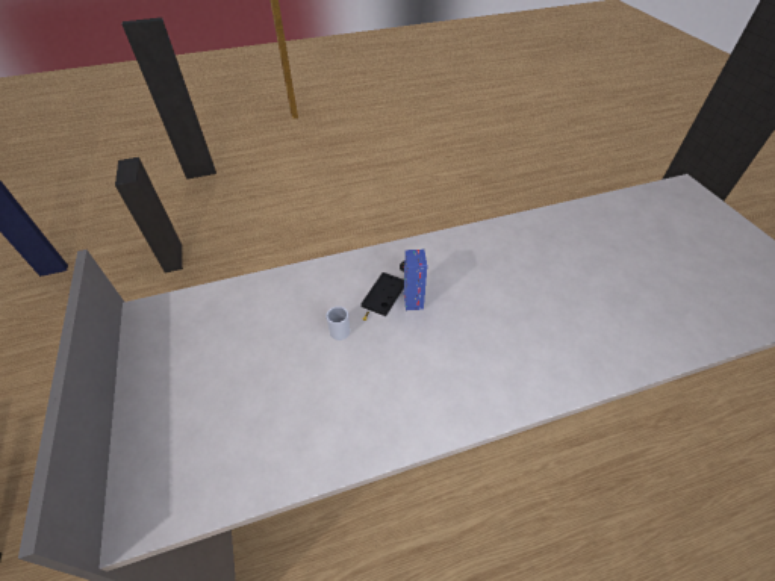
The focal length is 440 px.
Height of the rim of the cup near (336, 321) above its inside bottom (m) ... 0.064
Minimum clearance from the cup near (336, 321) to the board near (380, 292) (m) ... 0.067
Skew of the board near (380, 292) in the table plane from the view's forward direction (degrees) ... 27
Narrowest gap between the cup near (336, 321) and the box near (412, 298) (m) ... 0.152
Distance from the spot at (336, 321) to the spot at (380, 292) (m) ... 0.145
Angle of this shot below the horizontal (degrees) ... 49
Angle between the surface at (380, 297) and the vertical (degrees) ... 87
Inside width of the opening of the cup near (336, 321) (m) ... 0.045
